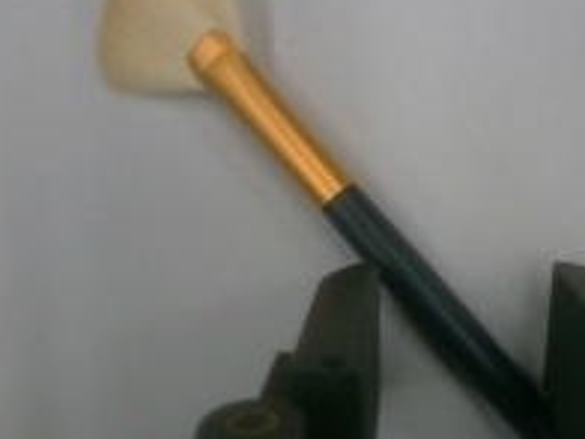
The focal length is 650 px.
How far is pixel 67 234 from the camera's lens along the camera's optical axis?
0.121 meters

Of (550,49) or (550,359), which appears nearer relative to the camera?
(550,359)

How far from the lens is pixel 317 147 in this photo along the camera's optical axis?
0.368ft

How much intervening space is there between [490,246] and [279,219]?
0.121ft

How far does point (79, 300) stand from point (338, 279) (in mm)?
53

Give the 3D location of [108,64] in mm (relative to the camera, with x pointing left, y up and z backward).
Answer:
(31, 27, -123)

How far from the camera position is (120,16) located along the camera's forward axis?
0.123 metres

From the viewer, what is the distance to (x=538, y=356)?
102 millimetres

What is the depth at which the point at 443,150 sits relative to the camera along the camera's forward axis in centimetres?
11.1

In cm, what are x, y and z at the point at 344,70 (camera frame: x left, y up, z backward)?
(-1.0, 2.6, -11.6)

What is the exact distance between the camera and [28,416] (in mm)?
117

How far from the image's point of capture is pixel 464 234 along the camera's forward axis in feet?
0.356

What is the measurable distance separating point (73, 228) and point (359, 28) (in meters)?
0.061

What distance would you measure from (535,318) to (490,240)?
0.050 feet

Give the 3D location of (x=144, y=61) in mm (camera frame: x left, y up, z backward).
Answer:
(25, 27, -121)

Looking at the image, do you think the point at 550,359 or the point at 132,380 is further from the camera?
the point at 132,380

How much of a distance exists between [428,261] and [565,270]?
0.095 ft

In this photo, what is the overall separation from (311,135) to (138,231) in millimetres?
34

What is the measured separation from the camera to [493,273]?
0.350 ft

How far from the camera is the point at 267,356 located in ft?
0.365
